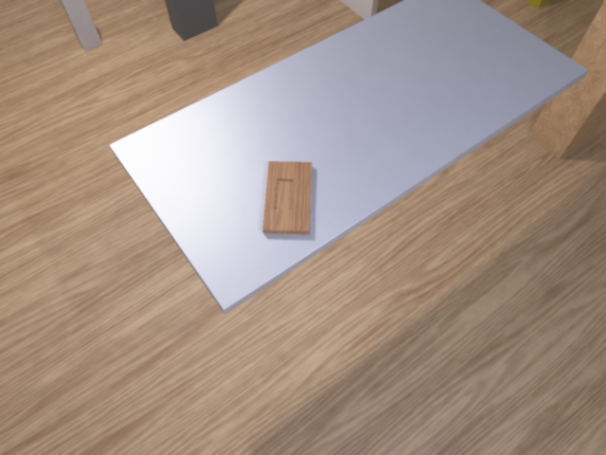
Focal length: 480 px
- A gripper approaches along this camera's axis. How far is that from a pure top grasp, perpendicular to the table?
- About 32 degrees.
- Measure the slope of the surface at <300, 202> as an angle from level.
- About 0 degrees.
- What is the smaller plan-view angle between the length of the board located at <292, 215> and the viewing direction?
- About 3 degrees.
